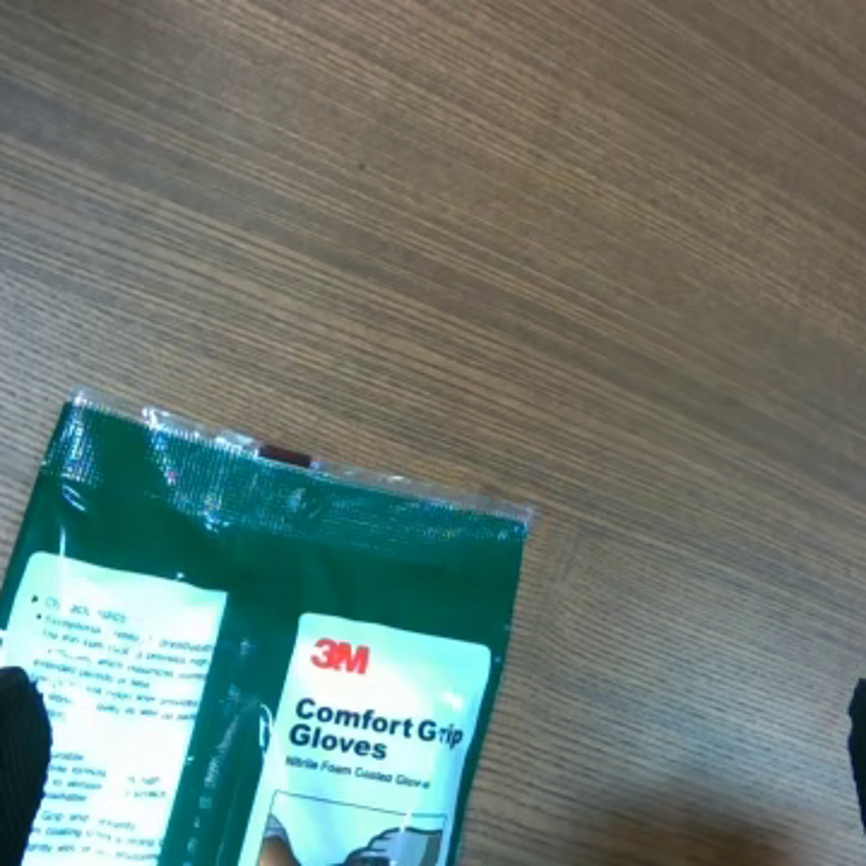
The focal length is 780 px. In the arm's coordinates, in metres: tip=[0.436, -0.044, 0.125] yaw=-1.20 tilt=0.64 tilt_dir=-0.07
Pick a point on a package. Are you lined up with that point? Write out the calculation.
Package: pixel (251, 617)
Spot straight below the gripper: (310, 607)
Error right in the picture ≈ -0.016 m
Error up in the picture ≈ -0.002 m
Picture right, in the arm's axes = (cos(yaw), sin(yaw)) = (cos(-1.20), sin(-1.20)) = (0.362, -0.932)
Picture up, in the arm's axes = (-sin(yaw), cos(yaw)) = (0.932, 0.362)
Move = error right × picture right + error up × picture up = -0.016 × (0.362, -0.932) + (-0.002) × (0.932, 0.362) = (-0.008, 0.014) m
Target = tip + move = (0.436, -0.044) + (-0.008, 0.014) = (0.428, -0.030) m
Distance to move = √((-0.008)² + 0.014²) = 0.016 m
Lined up (within 0.02 m)? 0.016 < 0.02, so yes
